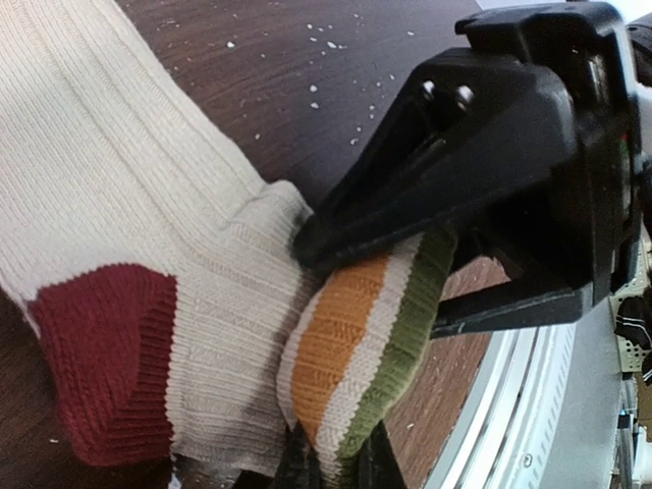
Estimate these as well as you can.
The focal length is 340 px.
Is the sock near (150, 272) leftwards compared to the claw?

yes

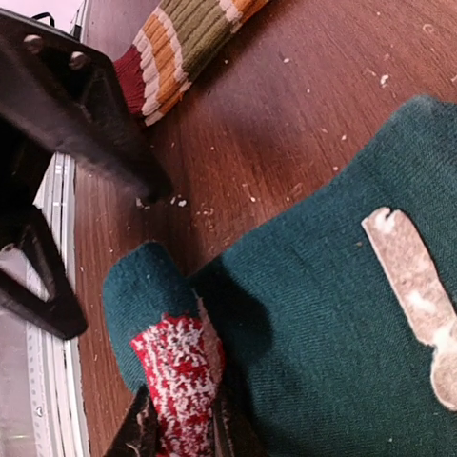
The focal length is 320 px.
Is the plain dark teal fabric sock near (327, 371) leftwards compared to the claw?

no

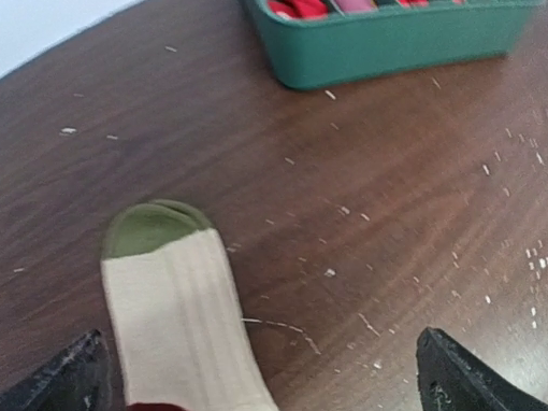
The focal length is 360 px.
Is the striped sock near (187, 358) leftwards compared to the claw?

yes

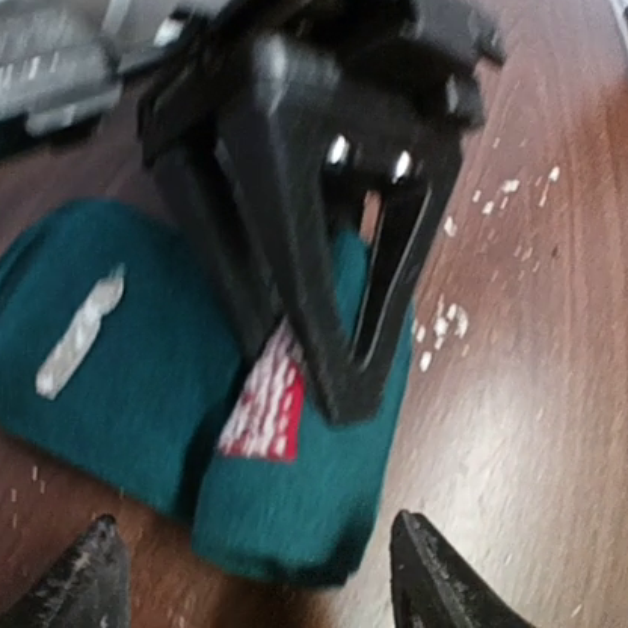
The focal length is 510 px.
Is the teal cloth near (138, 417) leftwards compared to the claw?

yes

